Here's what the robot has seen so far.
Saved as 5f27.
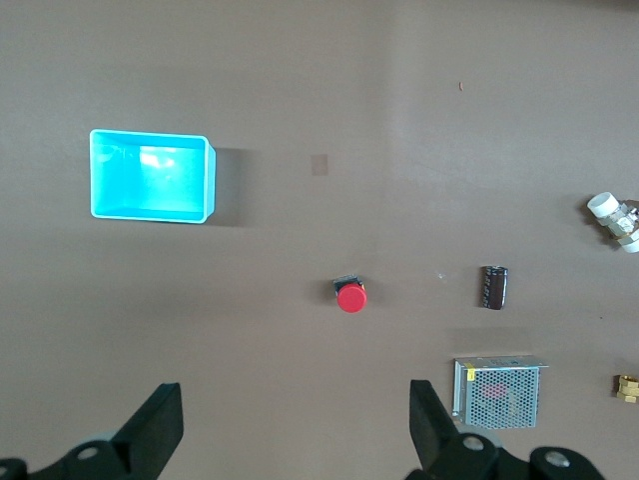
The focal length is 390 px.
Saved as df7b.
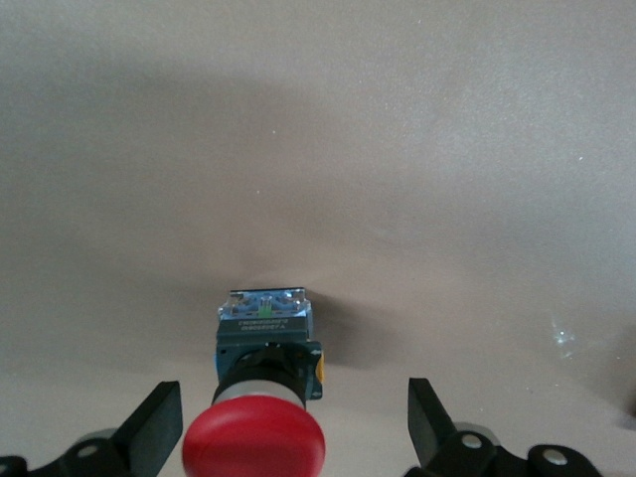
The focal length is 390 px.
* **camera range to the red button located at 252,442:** 100 millimetres
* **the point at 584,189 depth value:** 163 millimetres
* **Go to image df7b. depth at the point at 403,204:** 159 millimetres
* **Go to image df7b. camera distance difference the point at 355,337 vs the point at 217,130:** 36 millimetres
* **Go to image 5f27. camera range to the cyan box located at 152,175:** 548 millimetres
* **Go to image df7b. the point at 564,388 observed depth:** 200 millimetres
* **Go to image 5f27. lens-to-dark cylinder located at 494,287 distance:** 571 millimetres
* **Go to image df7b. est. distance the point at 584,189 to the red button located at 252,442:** 163 millimetres
